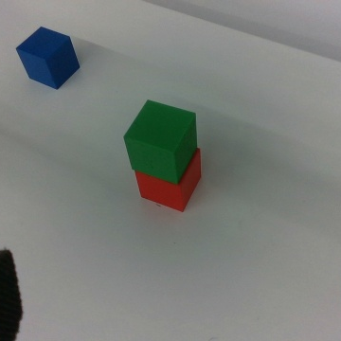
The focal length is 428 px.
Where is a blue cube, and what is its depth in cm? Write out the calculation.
Pixel: (49, 57)
Edge pixels: (30, 36), (67, 78)
Span in pixels = sqrt((67 - 30)**2 + (78 - 36)**2) = 56 px
Physical span ~ 6.9 cm
Depth = focal length * physical span / span in pixels = 428 * 6.9 / 56 = 52.7 cm
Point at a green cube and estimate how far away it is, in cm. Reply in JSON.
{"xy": [160, 138], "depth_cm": 37.8}
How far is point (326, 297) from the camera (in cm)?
38.5
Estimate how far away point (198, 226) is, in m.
0.43
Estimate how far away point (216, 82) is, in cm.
54.4
